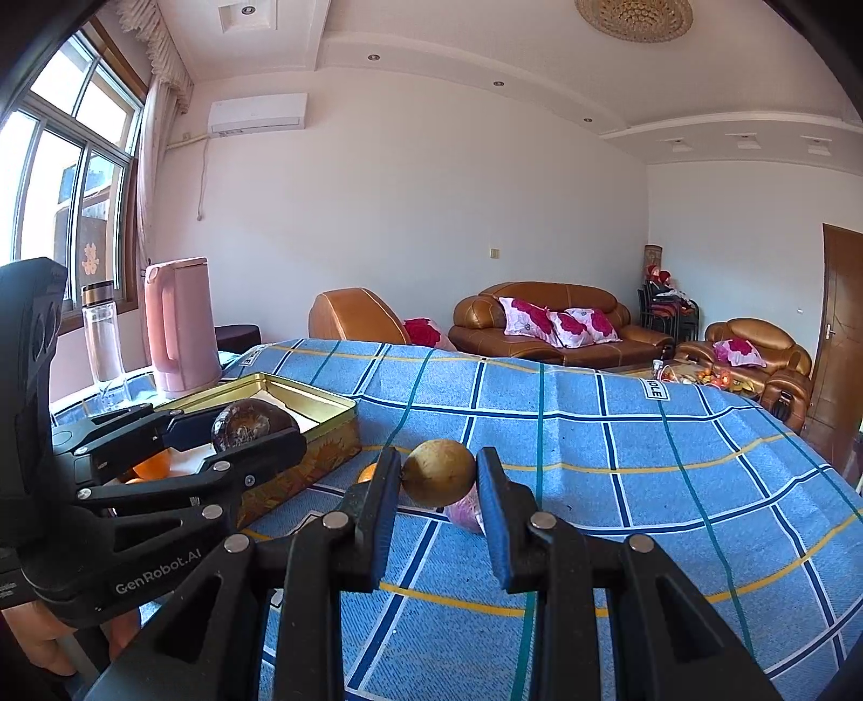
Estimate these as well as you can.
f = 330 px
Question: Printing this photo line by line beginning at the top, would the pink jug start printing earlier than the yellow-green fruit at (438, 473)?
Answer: Yes

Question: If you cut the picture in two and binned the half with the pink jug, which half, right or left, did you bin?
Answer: Left

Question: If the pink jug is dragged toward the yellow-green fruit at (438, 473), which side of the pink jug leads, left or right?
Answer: Right

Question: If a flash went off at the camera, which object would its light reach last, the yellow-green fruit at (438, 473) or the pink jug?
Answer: The pink jug

